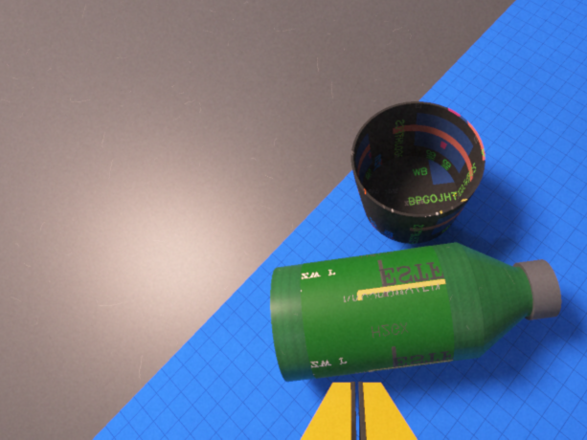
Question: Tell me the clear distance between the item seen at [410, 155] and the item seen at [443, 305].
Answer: 1.1 cm

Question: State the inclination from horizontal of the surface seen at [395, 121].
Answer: 86°

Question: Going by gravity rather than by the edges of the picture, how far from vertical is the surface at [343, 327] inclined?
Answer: 68°

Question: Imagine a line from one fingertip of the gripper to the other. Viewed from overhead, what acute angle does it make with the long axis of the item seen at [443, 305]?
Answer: 7°

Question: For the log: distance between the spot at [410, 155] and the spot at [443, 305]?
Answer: 12.4 cm

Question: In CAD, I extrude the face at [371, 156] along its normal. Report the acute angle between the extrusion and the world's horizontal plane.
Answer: 5°

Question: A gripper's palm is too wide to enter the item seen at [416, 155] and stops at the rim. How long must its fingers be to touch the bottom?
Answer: 5.2 cm

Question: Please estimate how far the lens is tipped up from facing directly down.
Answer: 24°

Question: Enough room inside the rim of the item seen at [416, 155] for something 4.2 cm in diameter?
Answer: yes

